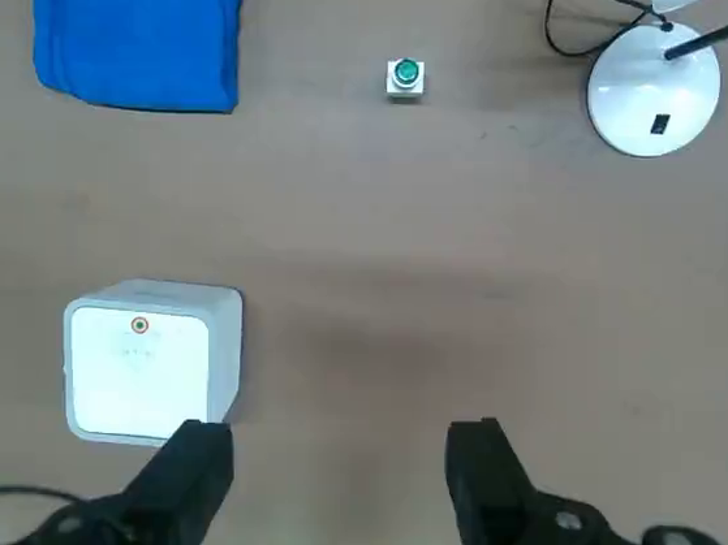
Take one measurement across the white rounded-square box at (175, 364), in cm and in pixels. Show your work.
Physical span ≈ 17.8 cm
Edges: (64, 358), (240, 368)
Apparent span = √((240 − 64)² + (368 − 358)²) = 176 px
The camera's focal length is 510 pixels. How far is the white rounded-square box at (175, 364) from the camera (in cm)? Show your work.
Distance from the camera = focal length × physical span ÷ apparent span = 510 × 17.8 ÷ 176 = 51.6 cm
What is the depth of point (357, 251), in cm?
58.6
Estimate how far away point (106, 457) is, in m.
0.641
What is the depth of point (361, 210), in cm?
57.6
